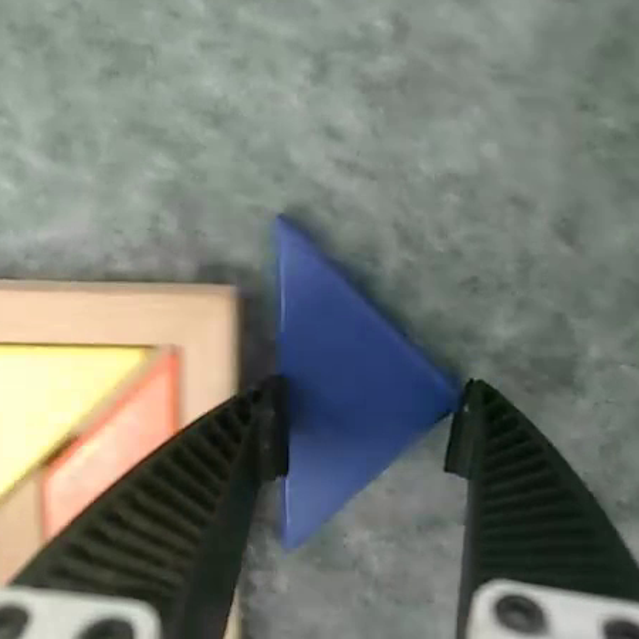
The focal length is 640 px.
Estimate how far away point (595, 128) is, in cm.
11.6
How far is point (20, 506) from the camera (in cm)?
12.2
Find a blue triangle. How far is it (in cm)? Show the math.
Pixel: (367, 394)
Edges: (287, 382), (448, 377)
Apparent span = √((448 - 287)² + (382 - 377)²) = 161 px
Actual span ≈ 2.9 cm
Distance from the camera = focal length × actual span / apparent span = 640 × 2.9 / 161 = 11.5 cm
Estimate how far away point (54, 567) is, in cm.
8.0
